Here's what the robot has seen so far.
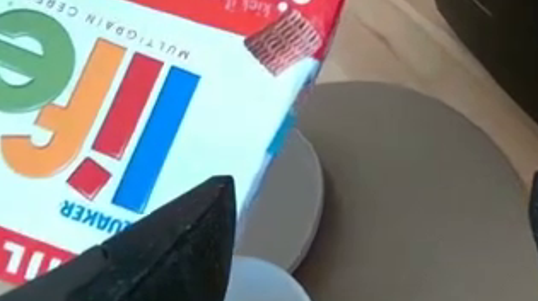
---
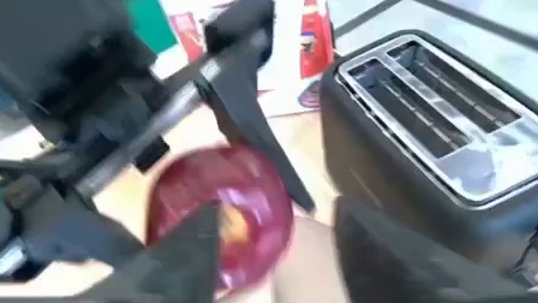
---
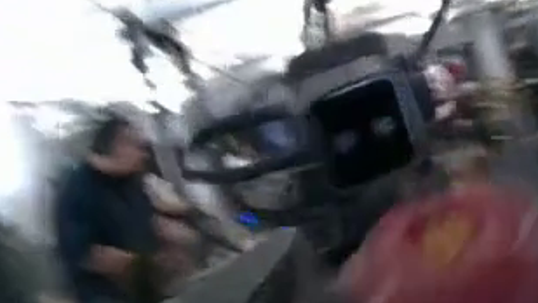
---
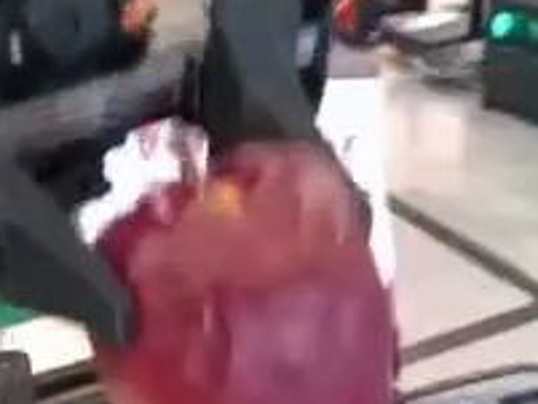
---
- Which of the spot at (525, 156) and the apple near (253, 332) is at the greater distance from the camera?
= spot at (525, 156)
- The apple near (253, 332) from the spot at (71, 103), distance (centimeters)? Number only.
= 9.7
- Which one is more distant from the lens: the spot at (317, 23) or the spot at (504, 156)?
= spot at (504, 156)
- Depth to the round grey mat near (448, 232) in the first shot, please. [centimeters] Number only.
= 37.7
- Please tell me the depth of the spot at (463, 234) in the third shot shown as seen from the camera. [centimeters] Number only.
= 14.7
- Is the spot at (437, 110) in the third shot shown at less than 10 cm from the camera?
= No
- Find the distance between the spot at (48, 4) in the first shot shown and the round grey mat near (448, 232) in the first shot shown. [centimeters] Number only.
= 28.2
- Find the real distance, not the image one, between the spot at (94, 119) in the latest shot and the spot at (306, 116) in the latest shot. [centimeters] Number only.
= 5.7
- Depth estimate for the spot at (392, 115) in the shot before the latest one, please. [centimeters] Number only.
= 23.6
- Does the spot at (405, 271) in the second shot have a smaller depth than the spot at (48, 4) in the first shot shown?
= Yes
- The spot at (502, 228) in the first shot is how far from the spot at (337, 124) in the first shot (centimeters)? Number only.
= 17.5
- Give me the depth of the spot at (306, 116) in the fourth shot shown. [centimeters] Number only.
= 22.7
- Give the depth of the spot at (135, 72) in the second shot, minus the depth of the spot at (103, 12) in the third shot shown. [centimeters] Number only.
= -389.1
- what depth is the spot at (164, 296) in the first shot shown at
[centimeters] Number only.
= 7.5
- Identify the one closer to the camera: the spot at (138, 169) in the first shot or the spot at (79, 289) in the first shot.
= spot at (79, 289) in the first shot
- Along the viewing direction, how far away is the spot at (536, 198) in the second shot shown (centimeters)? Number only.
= 29.0
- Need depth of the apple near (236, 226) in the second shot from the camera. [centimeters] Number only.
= 15.2
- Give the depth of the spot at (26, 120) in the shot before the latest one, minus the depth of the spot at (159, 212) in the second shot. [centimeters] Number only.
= 373.8
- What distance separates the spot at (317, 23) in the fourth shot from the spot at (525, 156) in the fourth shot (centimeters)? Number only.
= 326.0
